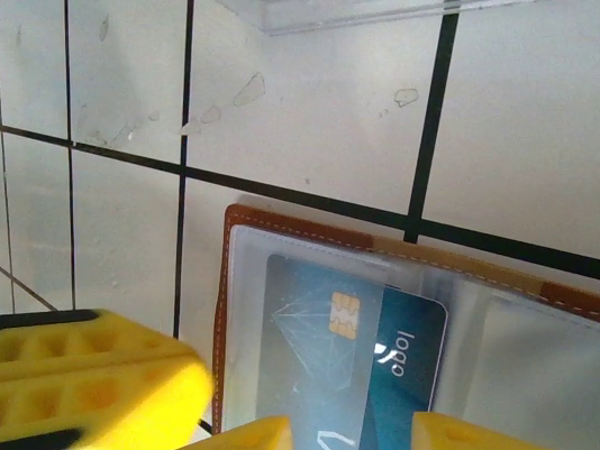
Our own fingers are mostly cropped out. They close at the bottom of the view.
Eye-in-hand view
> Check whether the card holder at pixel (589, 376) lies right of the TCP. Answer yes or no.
Yes.
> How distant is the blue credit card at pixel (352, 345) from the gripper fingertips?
roughly 0.027 m
